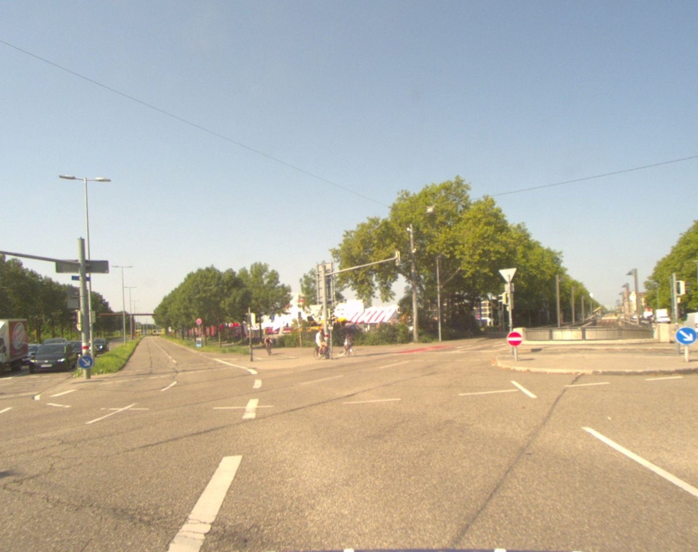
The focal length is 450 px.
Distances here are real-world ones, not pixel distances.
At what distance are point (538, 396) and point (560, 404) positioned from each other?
1.12 meters

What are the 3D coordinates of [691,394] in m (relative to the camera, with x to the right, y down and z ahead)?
(8.01, 2.77, 10.21)

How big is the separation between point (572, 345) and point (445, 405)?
18.8m

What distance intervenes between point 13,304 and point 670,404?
72.0 metres

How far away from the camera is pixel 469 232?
44040mm

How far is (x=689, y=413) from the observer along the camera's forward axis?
26.5ft

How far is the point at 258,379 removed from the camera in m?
17.8

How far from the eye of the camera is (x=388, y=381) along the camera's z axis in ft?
49.5

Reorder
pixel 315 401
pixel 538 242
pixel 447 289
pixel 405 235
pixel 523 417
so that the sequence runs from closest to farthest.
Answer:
1. pixel 523 417
2. pixel 315 401
3. pixel 405 235
4. pixel 447 289
5. pixel 538 242

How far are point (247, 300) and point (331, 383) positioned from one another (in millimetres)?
31477

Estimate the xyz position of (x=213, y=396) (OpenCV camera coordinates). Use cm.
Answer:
(-406, 359, 1303)

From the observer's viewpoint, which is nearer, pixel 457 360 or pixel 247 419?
pixel 247 419

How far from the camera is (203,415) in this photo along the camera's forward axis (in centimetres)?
973

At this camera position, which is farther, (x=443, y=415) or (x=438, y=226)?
(x=438, y=226)

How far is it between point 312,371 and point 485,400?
434 inches

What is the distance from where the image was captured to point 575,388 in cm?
1144

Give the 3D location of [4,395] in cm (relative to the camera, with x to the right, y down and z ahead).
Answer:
(-1236, 429, 1567)

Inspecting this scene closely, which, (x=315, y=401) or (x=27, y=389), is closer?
(x=315, y=401)

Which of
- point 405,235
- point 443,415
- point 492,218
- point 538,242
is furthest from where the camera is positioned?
point 538,242

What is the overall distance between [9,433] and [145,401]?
157 inches

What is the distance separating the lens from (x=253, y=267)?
53290 mm

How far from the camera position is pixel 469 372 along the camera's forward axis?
54.4 feet

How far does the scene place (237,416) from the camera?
9342 mm
